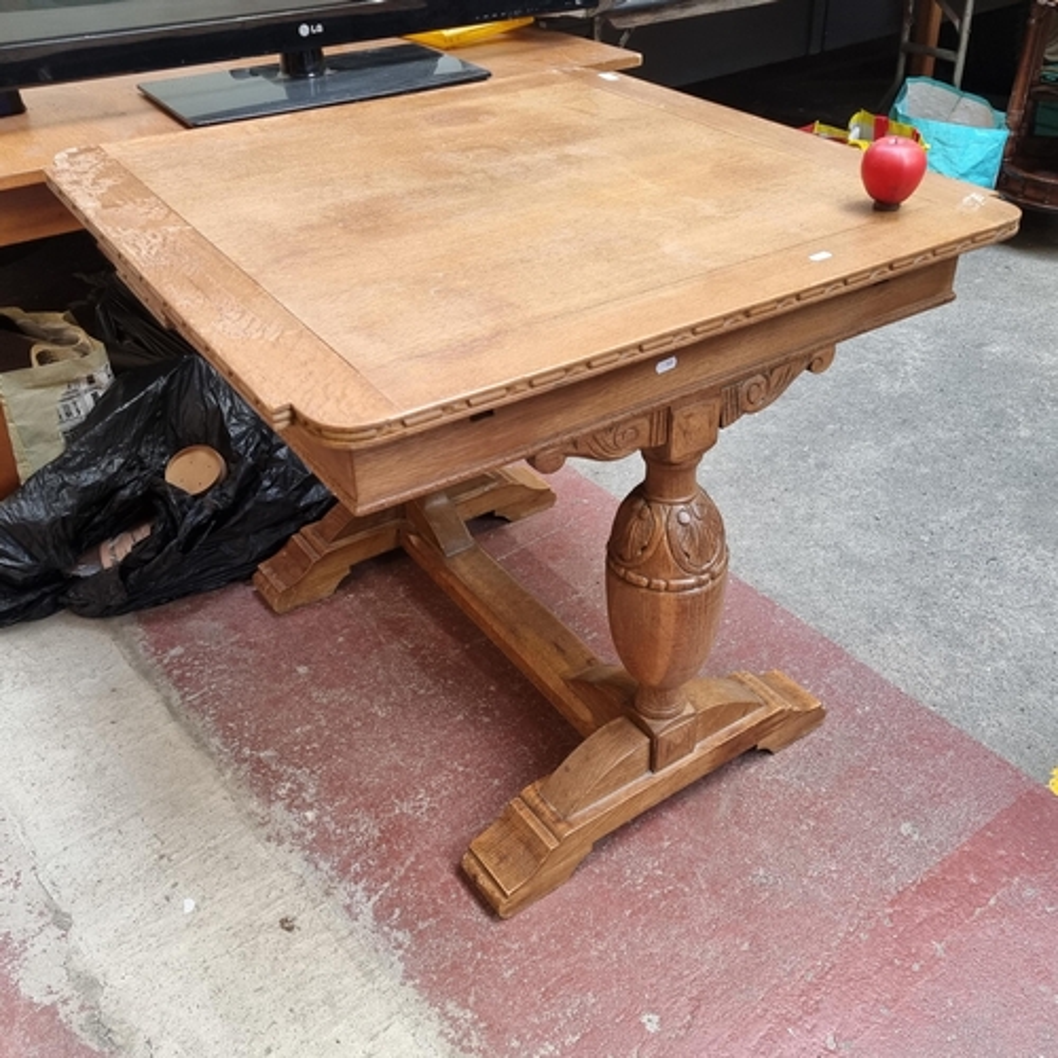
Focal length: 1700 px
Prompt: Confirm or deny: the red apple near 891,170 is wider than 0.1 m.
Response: no

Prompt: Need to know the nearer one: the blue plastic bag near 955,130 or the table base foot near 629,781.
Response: the table base foot

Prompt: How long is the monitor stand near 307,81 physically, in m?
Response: about 0.49 m

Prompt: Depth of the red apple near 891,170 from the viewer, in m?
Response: about 1.91 m

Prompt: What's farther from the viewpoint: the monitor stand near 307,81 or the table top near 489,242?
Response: the monitor stand

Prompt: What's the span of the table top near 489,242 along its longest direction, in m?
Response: about 1.02 m

